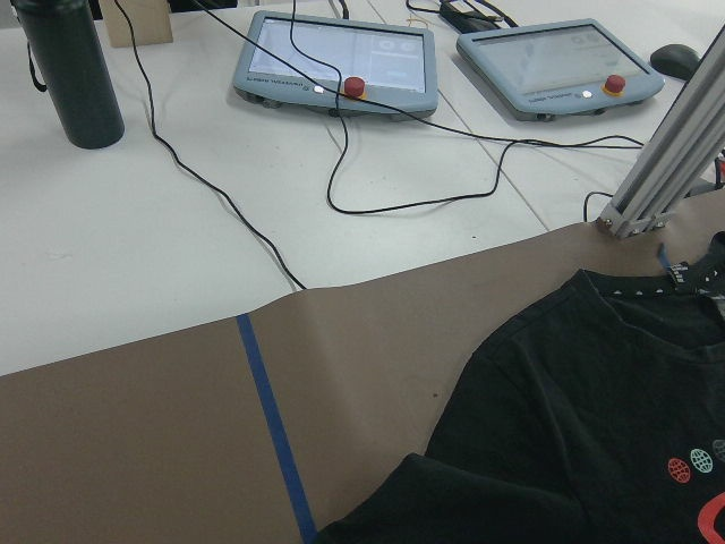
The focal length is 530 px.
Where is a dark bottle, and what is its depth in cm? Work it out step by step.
Location: (59, 27)
Endpoints: (44, 79), (102, 56)
Apparent size = √((102 - 44)² + (79 - 56)²) = 62 px
Physical size ≈ 7.0 cm
Distance = focal length · physical size / apparent size = 530 · 7.0 / 62 = 59.8 cm
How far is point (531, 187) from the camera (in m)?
0.72
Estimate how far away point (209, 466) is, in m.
0.35
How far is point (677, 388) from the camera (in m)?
0.42
